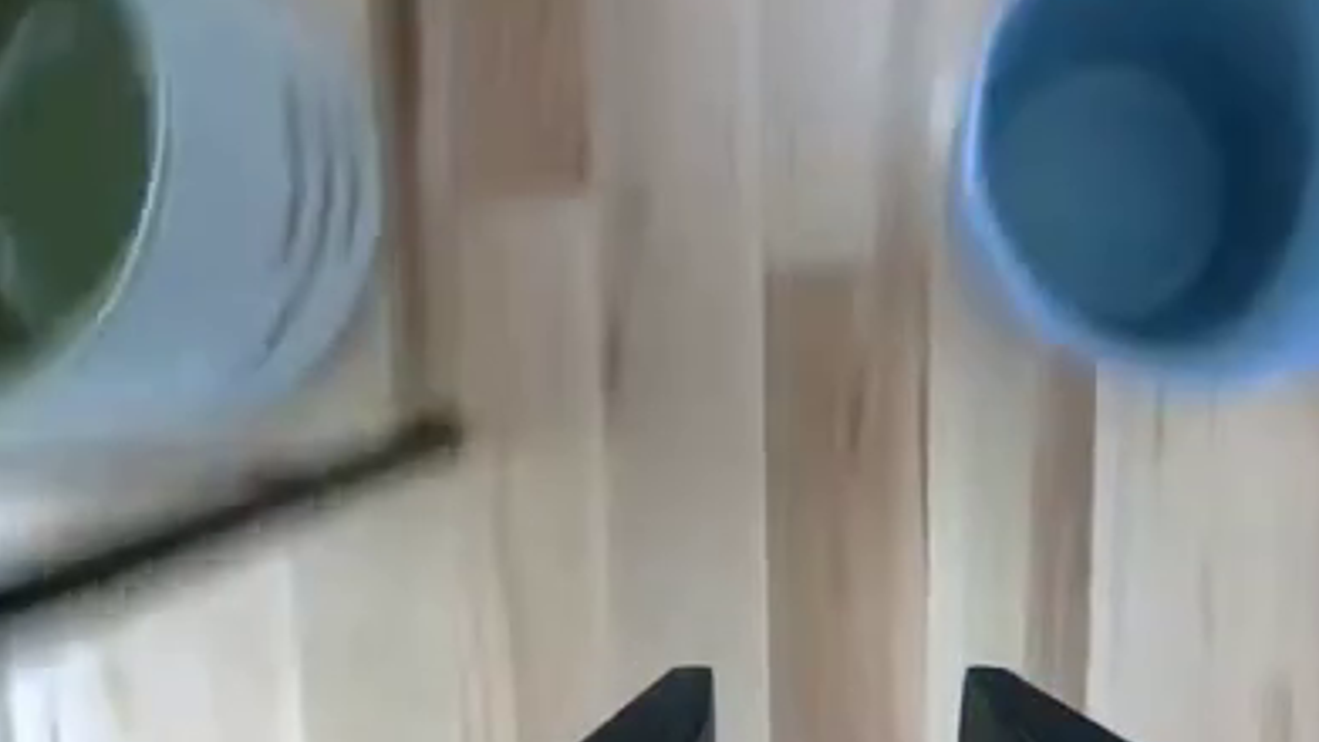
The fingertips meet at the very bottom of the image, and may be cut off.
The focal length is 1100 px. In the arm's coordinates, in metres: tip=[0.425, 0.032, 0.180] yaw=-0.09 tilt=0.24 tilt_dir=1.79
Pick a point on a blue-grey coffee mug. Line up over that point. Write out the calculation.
Blue-grey coffee mug: pixel (1212, 177)
Where the gripper would land: (846, 519)
Offset right in the image ≈ 0.092 m
Offset up in the image ≈ 0.089 m
Image right, in the arm's axes = (cos(yaw), sin(yaw)) = (cos(-0.09), sin(-0.09)) = (0.996, -0.090)
Image up, in the arm's axes = (-sin(yaw), cos(yaw)) = (0.090, 0.996)
Move = offset right × image right + offset up × image up = 0.092 × (0.996, -0.090) + 0.089 × (0.090, 0.996) = (0.100, 0.080) m
New position = tip + move = (0.425, 0.032) + (0.100, 0.080) = (0.525, 0.112) m
Length of the move = √(0.100² + 0.080²) = 0.128 m
Lined up already (within 0.02 m)? 0.128 ≥ 0.02, so no
